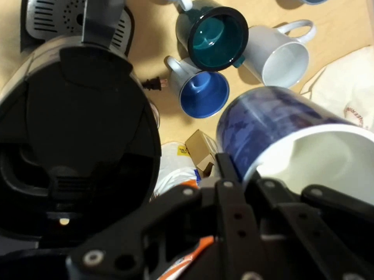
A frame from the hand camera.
Quick one: depth of the spot at (220, 179)? Answer in inches. Answer in JSON. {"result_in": 5.2}
distance camera the mug near (262, 120)
Answer in inches. Answer in JSON. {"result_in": 6.0}
Say how far the spot at (362, 140) is from the spot at (231, 80). Answer in inches. Answer in JSON. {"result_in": 21.5}
the depth at the spot at (231, 80)? Answer in inches. Answer in JSON. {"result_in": 26.7}
Could you work out the distance between the mug near (262, 120) and the spot at (220, 179)? Answer in inches. Answer in JSON. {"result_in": 1.7}
